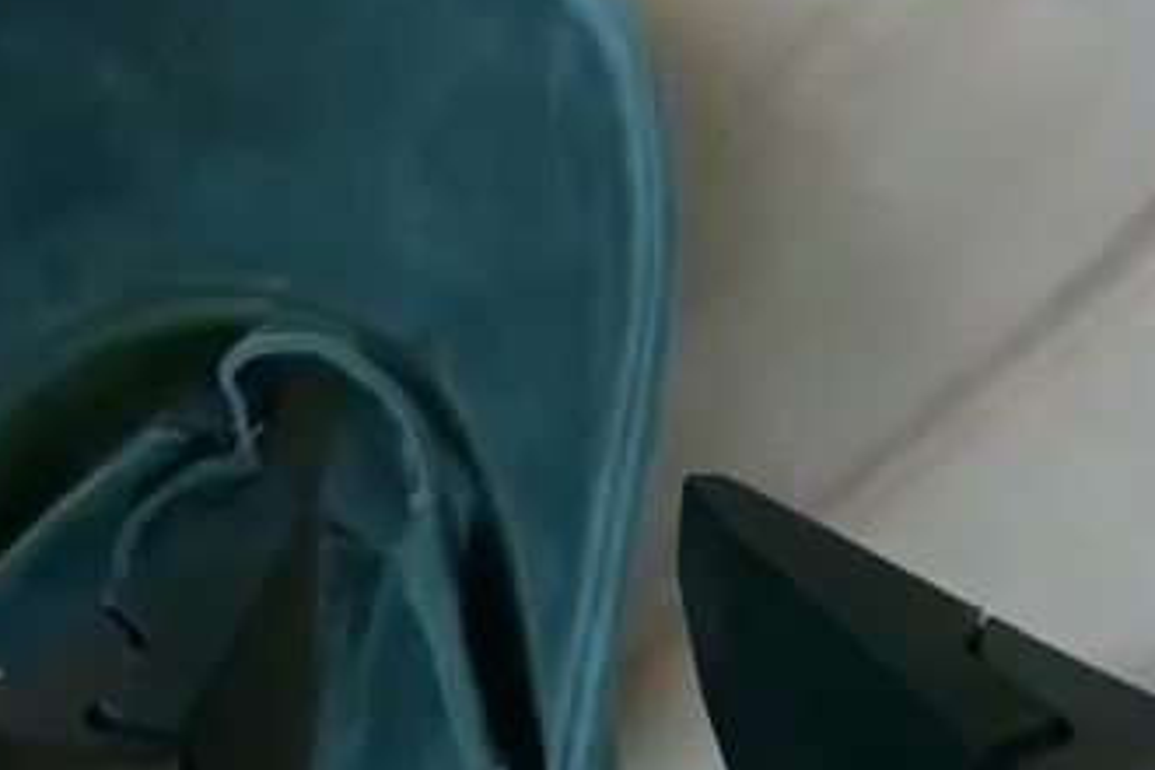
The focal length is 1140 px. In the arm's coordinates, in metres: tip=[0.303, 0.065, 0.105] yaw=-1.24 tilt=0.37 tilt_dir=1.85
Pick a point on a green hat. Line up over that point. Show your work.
Green hat: pixel (246, 173)
Spot straight below the gripper: (629, 337)
Gap right in the picture ≈ -0.079 m
Gap up in the picture ≈ 0.010 m
Picture right, in the arm's axes = (cos(yaw), sin(yaw)) = (cos(-1.24), sin(-1.24)) = (0.325, -0.946)
Picture up, in the arm's axes = (-sin(yaw), cos(yaw)) = (0.946, 0.325)
Move = gap right × picture right + gap up × picture up = -0.079 × (0.325, -0.946) + 0.010 × (0.946, 0.325) = (-0.016, 0.078) m
New position = tip + move = (0.303, 0.065) + (-0.016, 0.078) = (0.287, 0.143) m
Length of the move = √((-0.016)² + 0.078²) = 0.080 m
Already lined up (within 0.02 m)? 0.080 ≥ 0.02, so no
